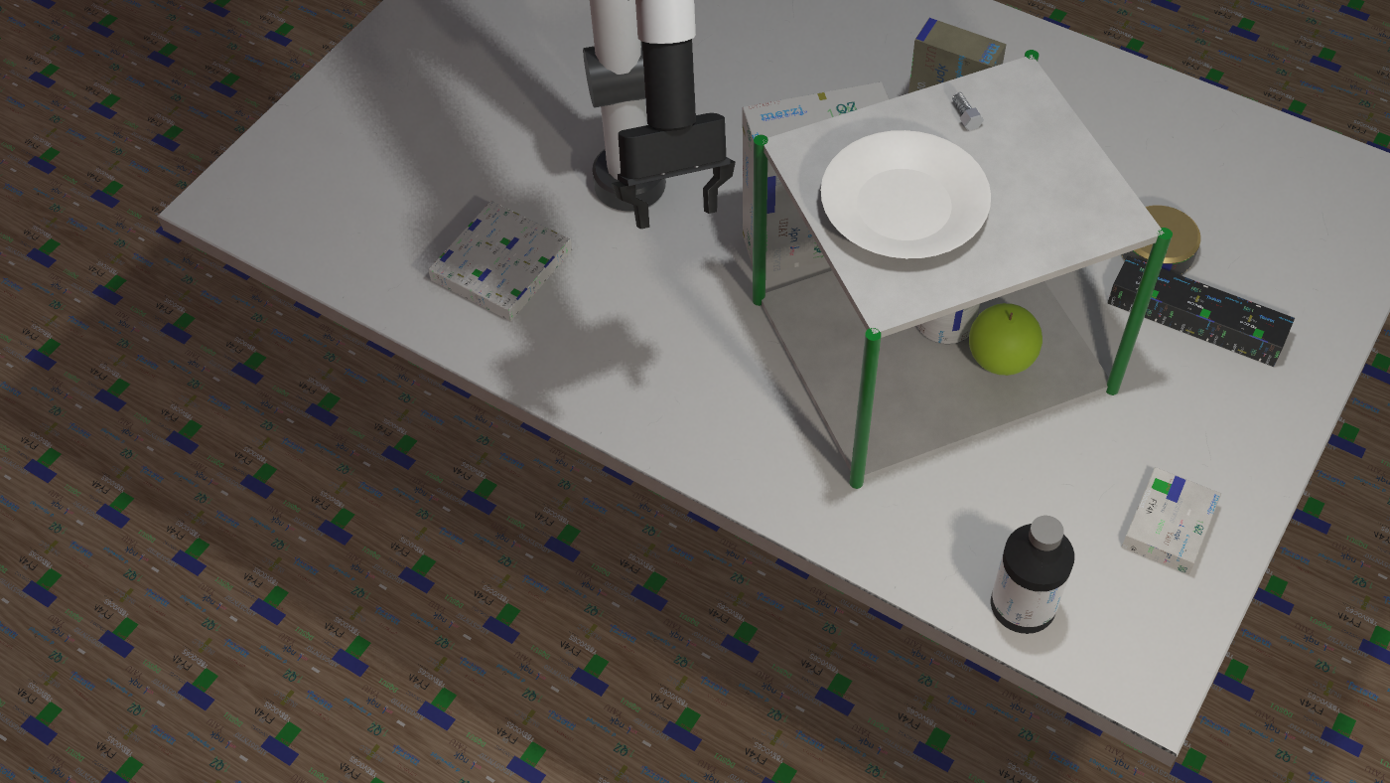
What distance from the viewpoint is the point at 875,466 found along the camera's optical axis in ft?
5.438

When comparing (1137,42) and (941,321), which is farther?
(1137,42)

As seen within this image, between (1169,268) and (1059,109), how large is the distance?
0.945ft

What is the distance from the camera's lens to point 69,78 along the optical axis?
3.015m

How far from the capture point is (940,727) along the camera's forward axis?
7.356 feet

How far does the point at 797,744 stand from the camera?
223.3cm

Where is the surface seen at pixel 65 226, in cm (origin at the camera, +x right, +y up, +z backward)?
(-111.0, 29.1, -280.7)

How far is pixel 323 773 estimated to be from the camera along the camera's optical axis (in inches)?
87.69

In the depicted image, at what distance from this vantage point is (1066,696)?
1.520 metres

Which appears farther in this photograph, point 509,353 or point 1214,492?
point 509,353

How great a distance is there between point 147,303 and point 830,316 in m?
1.431

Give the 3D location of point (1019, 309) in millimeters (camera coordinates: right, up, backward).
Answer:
(343, 87, -1684)

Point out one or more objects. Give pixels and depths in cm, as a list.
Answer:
- bottle (1033,575): 147.0 cm
- bolt (967,112): 156.9 cm

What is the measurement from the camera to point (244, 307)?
269.5 cm

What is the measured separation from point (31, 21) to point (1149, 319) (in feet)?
7.650

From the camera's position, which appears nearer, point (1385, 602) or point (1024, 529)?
point (1024, 529)

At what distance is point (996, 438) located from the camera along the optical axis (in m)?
1.685

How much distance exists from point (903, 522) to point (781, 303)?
0.983 ft
